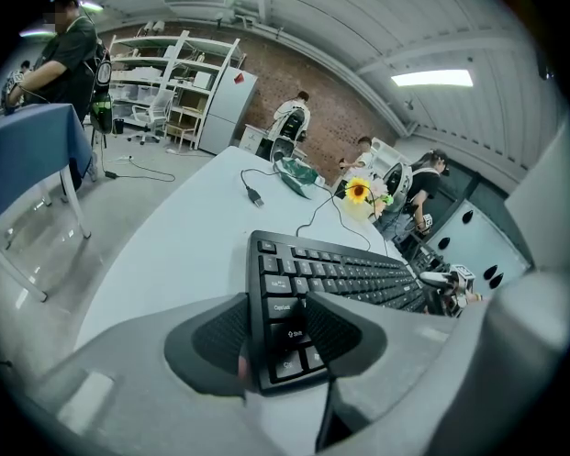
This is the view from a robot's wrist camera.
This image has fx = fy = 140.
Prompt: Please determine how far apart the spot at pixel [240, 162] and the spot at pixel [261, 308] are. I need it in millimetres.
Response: Roughly 366 mm in a straight line.

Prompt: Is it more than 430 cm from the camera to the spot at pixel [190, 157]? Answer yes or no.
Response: No.

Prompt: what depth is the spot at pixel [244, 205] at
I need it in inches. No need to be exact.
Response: Maybe 9 in.

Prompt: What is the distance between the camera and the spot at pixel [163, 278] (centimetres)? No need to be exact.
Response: Close to 9 cm.

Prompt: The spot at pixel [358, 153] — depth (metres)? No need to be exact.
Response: Its depth is about 2.94 m.

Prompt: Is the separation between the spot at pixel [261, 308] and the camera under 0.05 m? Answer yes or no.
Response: No.

